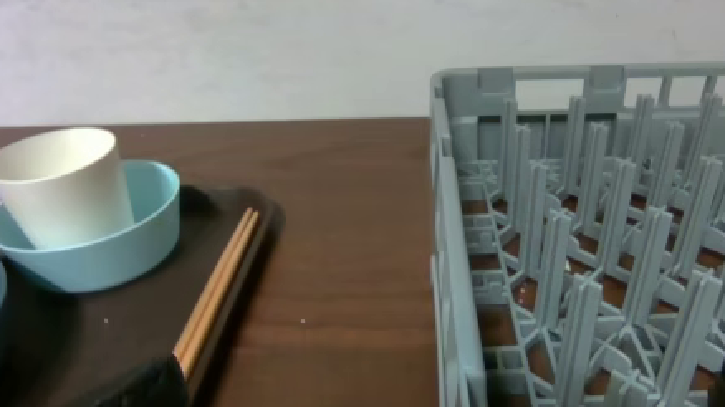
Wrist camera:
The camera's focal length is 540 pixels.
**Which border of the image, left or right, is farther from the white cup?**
Right

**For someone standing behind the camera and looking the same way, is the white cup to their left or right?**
Left

